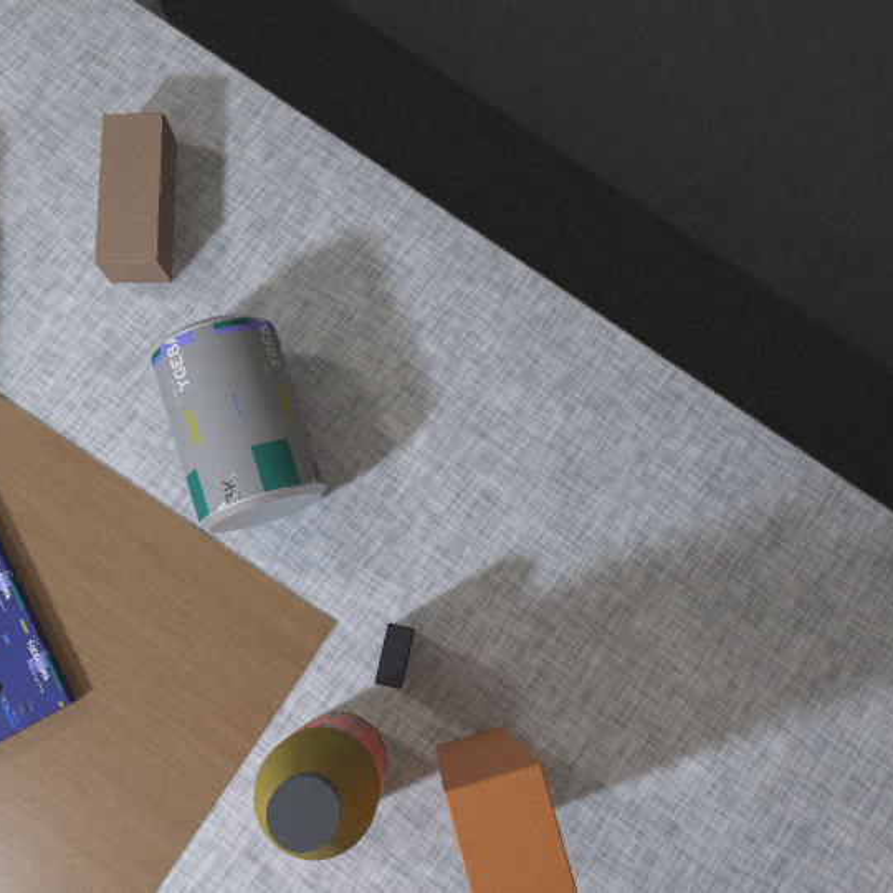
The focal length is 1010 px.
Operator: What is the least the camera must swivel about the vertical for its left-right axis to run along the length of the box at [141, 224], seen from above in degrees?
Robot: 89
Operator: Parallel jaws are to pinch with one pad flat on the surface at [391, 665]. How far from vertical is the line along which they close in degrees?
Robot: 0
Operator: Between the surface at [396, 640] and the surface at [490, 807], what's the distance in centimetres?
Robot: 15.1
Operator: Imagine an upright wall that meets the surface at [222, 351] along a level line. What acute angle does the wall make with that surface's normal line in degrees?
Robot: 11
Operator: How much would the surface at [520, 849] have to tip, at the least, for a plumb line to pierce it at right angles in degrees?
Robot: 0
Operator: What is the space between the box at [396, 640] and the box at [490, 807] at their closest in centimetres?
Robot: 4.0
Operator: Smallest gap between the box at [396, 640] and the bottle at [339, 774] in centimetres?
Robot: 2.4
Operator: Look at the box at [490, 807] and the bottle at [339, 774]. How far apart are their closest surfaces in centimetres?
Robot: 2.9
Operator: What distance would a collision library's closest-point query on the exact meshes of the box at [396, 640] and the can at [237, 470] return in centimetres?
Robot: 8.3
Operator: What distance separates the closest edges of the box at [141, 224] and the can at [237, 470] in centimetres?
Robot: 5.6
